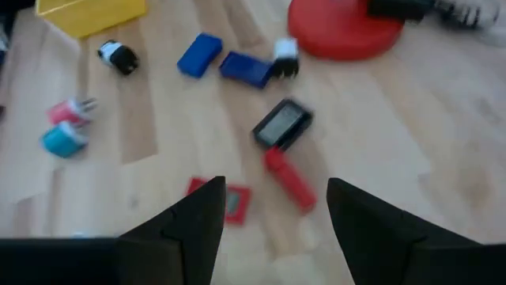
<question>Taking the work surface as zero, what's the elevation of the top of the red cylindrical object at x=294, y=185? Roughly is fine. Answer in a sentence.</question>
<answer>It reaches 3 centimetres.</answer>
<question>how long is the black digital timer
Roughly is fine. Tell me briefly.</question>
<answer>Roughly 6 centimetres at its longest.</answer>
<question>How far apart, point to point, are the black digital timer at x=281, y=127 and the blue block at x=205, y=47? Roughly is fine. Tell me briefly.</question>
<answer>Close to 16 centimetres.</answer>
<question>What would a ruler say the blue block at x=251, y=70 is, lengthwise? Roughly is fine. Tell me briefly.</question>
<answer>6 centimetres or so.</answer>
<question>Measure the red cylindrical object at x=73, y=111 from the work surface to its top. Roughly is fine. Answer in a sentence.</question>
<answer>I'd say 3 centimetres.</answer>
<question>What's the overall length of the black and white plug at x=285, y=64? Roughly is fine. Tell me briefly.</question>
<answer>Probably 5 centimetres.</answer>
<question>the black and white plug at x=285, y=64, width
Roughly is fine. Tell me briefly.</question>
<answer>3 centimetres or so.</answer>
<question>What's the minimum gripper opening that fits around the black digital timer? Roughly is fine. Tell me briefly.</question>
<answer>Somewhere near 4 centimetres.</answer>
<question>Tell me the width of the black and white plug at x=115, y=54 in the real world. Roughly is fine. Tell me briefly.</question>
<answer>Maybe 3 centimetres.</answer>
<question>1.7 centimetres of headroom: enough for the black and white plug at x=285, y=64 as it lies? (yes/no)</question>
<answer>No</answer>
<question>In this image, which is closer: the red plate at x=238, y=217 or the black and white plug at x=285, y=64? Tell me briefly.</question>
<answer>Looks like the red plate.</answer>
